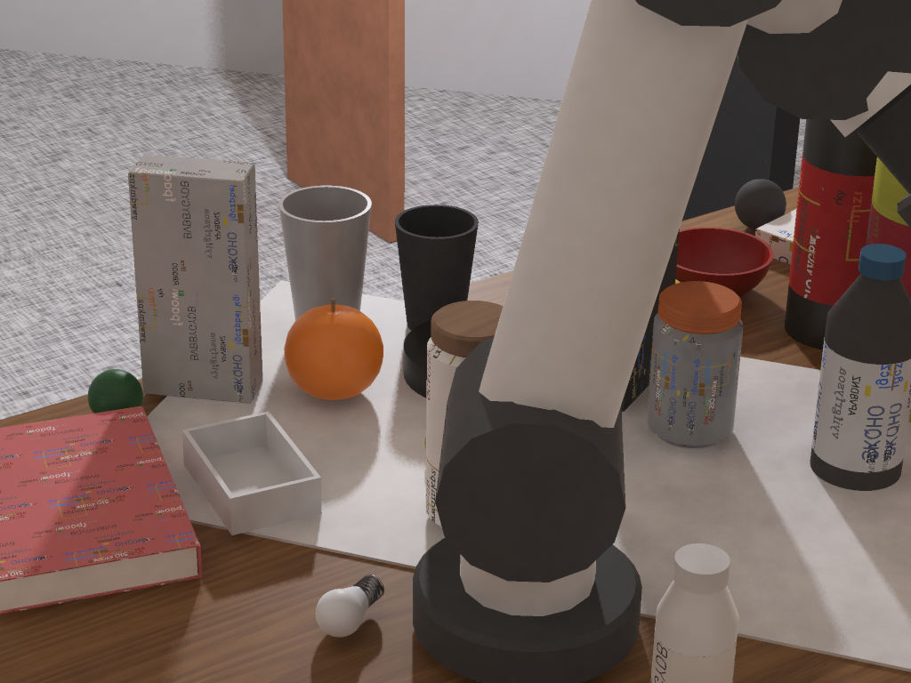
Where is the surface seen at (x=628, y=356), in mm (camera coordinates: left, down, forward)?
(-96, 8, 1060)

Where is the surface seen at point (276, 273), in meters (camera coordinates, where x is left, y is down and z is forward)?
(0.342, -0.130, 3.628)

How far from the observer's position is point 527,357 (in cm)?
105.2

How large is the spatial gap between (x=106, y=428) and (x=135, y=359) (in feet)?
6.577

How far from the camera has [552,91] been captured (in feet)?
14.693

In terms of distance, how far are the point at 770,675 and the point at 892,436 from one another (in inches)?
9.50

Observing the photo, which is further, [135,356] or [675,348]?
[135,356]

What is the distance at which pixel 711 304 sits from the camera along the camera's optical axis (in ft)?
4.367

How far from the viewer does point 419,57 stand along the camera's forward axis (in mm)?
4515

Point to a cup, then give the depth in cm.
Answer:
(325, 245), 146.2 cm

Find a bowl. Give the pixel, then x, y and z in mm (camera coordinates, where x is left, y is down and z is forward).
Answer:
(722, 258), at (-229, -71, 1628)

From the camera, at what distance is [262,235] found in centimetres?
378.3

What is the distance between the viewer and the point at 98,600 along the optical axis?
3.923 ft

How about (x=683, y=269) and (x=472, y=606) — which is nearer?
(x=472, y=606)

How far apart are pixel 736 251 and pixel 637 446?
1.040 ft

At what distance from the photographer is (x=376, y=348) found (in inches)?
55.16

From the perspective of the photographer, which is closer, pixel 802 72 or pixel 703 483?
pixel 802 72

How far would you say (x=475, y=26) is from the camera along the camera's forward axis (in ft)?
14.596

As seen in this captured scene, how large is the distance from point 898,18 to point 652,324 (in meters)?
0.438
